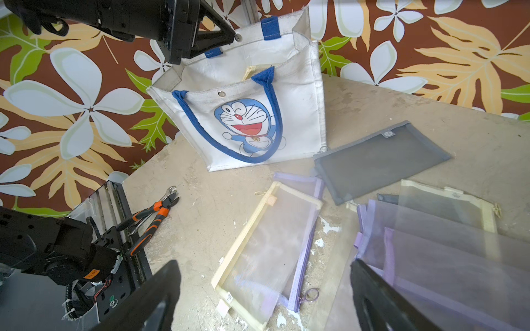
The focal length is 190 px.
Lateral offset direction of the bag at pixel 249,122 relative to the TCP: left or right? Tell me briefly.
Horizontally, the bag at pixel 249,122 is offset from the gripper to the left.
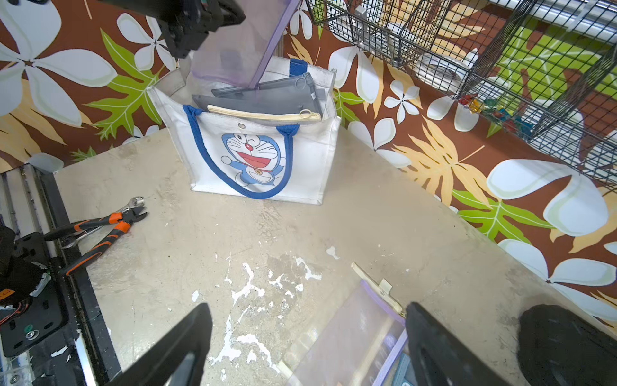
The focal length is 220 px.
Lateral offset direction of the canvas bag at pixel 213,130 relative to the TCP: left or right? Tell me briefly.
Horizontally, the canvas bag at pixel 213,130 is offset from the gripper to the left.
